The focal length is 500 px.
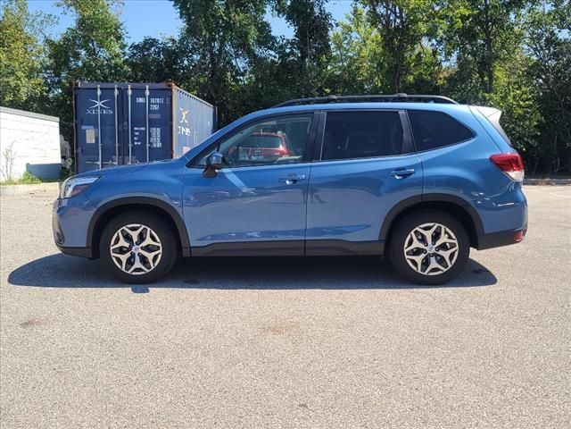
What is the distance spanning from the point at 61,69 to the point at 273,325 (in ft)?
87.3

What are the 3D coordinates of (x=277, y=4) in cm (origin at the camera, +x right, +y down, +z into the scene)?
(-38, -1059, 2536)

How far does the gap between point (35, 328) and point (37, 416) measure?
146 cm

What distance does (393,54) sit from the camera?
81.3 feet

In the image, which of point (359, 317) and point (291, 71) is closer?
point (359, 317)

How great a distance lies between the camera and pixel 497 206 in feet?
16.9

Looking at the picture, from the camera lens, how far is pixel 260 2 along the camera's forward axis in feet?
81.3

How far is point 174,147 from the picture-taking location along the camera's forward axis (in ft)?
42.1

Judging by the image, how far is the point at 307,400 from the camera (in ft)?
9.91

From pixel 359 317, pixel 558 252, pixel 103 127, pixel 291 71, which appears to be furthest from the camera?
pixel 291 71

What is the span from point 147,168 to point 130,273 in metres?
1.13

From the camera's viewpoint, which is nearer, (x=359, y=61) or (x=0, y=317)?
(x=0, y=317)

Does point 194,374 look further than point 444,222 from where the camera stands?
No

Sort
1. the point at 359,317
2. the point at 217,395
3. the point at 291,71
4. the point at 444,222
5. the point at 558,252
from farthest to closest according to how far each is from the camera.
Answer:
the point at 291,71 > the point at 558,252 > the point at 444,222 > the point at 359,317 > the point at 217,395

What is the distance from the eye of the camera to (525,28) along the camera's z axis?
24.4m

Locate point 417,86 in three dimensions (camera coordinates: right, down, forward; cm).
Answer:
(674, -651, 2547)

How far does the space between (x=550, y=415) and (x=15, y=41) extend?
110ft

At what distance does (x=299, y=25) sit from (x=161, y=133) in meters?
15.0

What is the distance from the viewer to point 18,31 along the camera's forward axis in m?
30.0

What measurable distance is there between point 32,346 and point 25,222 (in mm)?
6578

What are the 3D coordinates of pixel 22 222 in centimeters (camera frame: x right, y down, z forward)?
(-503, 15, 959)

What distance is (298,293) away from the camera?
5070 millimetres

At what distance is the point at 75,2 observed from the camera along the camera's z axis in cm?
2595
